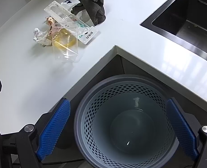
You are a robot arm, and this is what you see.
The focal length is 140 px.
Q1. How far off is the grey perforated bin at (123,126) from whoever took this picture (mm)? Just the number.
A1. 538

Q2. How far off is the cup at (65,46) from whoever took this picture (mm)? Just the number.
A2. 370

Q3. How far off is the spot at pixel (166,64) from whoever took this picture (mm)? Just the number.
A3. 277

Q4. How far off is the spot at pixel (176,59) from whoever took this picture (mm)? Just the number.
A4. 275

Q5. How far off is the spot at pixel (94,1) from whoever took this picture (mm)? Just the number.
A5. 342

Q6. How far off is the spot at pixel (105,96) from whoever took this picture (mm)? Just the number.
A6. 419

